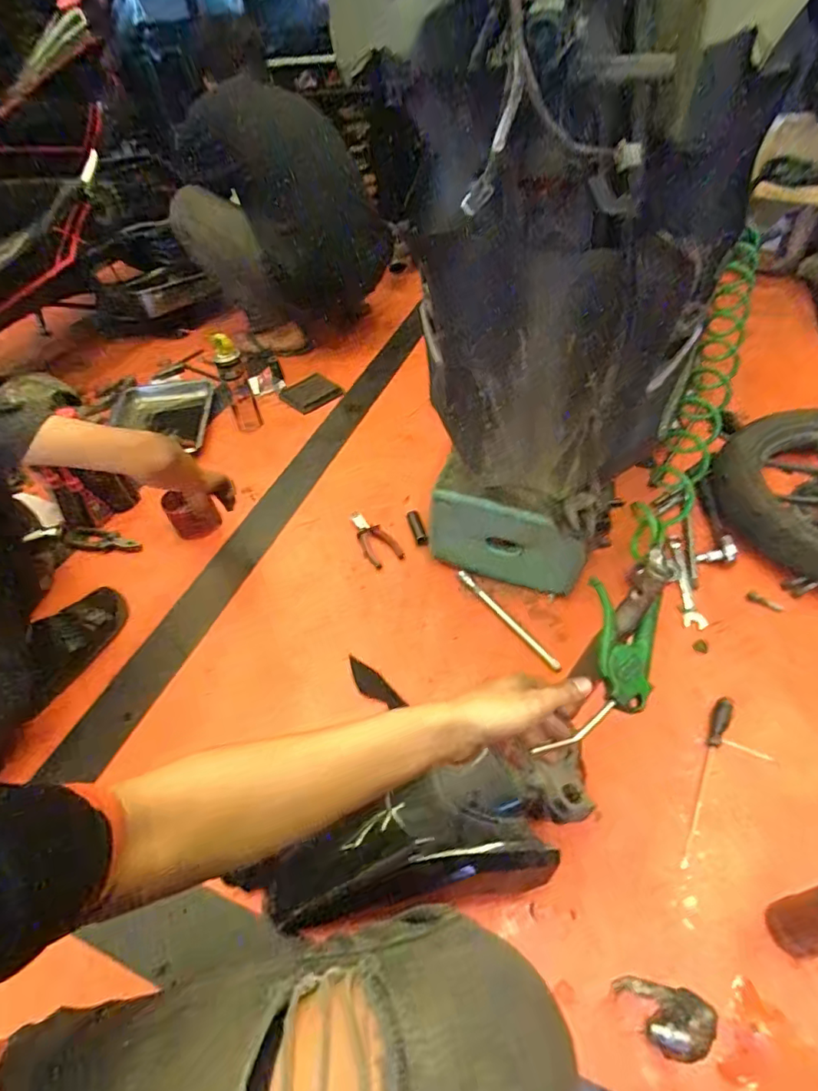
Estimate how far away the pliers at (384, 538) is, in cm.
103.7
